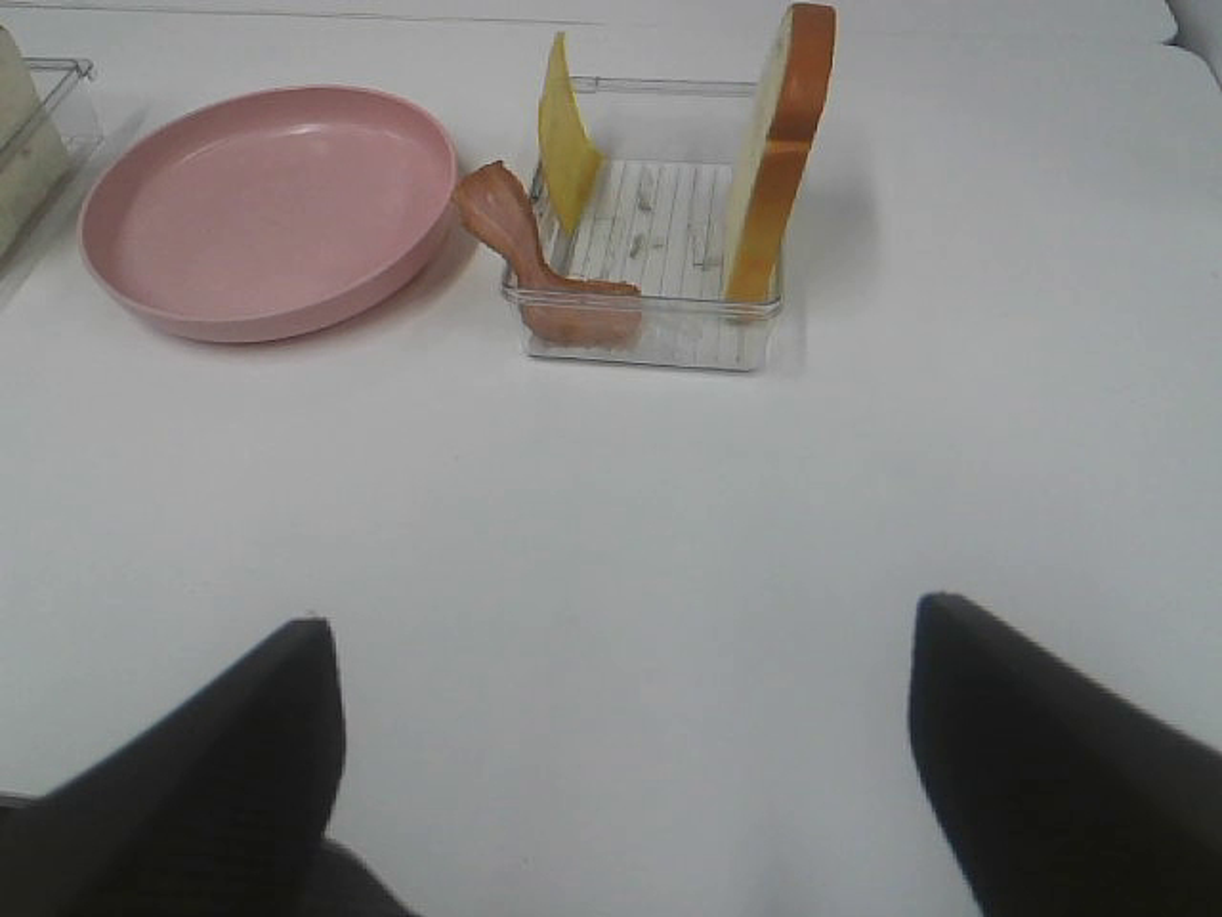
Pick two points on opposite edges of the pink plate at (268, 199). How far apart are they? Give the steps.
True size ~ 19.9 cm
Edge pixels: (85, 262), (458, 169)
Size in the image = sqrt((458 - 85)**2 + (262 - 169)**2) = 384 px
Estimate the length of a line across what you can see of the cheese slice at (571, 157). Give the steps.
True size ~ 8.7 cm
Edge pixels: (548, 57), (584, 213)
Size in the image = sqrt((584 - 548)**2 + (213 - 57)**2) = 160 px
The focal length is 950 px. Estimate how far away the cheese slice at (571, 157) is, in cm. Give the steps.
Distance from the camera = focal length * true size / size in the image = 950 * 8.7 / 160 = 51.7 cm
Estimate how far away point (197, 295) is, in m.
0.511
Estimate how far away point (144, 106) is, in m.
0.642
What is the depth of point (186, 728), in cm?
9.0
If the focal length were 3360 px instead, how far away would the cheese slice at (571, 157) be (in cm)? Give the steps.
Distance from the camera = focal length * true size / size in the image = 3360 * 8.7 / 160 = 182.7 cm
